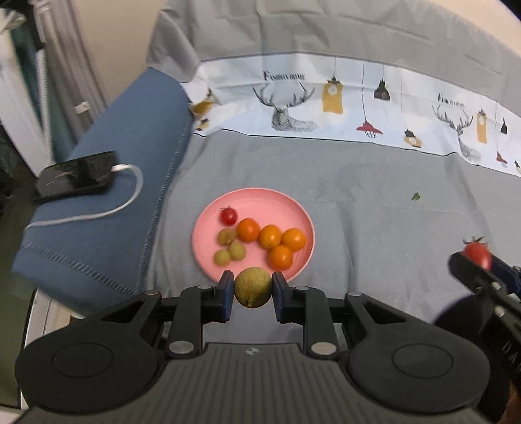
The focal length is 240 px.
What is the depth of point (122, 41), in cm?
66.1
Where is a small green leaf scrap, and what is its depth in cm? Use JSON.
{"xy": [415, 196], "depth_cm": 45.6}
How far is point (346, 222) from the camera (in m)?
0.428
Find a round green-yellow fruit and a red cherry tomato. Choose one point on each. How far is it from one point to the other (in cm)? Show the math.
Round green-yellow fruit: at (253, 287), depth ≈ 12.7 cm
Red cherry tomato: at (229, 216), depth ≈ 41.9 cm
Offset in the image plane ≈ 5.9 cm
Depth offset = 41.9 - 12.7 = 29.2 cm
Total distance = √(offset in the image plane² + depth offset²) = √(5.9² + 29.2²) = 29.8 cm
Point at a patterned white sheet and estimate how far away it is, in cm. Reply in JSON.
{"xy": [342, 101], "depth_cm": 63.7}
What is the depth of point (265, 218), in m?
0.431
